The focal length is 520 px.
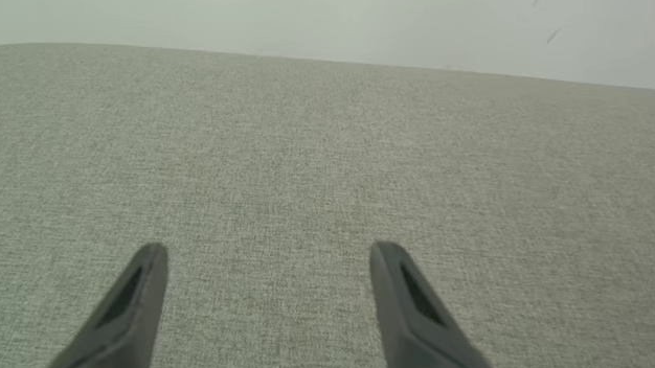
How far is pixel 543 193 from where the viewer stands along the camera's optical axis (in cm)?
26.6

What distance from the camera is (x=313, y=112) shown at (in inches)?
12.54

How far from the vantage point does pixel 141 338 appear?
0.271ft

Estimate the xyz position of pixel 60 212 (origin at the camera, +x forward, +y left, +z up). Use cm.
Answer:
(21.5, 11.9, -1.3)

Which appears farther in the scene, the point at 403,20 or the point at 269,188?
the point at 403,20

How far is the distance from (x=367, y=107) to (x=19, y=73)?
0.25 meters

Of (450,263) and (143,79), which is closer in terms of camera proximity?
(450,263)

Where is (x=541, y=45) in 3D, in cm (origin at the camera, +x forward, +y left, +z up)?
(61.1, -23.6, 15.4)

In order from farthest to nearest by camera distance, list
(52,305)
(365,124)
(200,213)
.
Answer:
(365,124), (200,213), (52,305)

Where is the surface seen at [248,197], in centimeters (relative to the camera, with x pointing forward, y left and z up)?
(23.9, 3.8, -0.6)

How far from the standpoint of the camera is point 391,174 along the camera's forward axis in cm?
26.6

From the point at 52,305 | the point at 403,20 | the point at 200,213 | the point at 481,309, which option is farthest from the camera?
the point at 403,20

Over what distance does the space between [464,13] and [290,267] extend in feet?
1.53

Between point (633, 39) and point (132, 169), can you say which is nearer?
point (132, 169)

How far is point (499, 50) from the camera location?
0.61 metres

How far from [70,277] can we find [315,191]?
11.6cm

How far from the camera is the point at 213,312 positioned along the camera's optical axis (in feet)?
0.60

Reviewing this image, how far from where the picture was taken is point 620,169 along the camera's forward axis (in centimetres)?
29.6

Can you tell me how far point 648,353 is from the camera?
0.637ft

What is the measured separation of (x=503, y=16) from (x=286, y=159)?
420mm

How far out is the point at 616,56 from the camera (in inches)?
24.47

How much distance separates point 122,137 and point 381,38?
388 millimetres

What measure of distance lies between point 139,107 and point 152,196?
97 mm
